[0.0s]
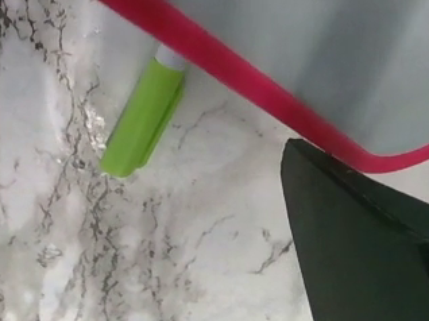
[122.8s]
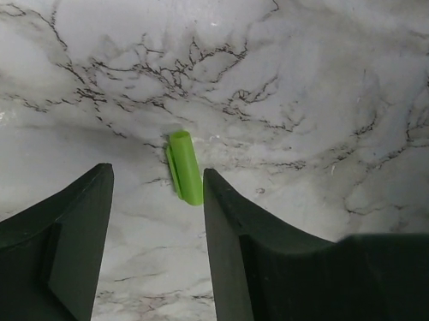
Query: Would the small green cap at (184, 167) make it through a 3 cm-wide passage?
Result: Yep
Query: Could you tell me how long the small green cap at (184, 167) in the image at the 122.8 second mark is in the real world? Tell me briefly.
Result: About 4.2 cm, I think.
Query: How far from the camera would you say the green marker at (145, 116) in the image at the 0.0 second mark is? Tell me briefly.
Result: 16.9 cm from the camera.
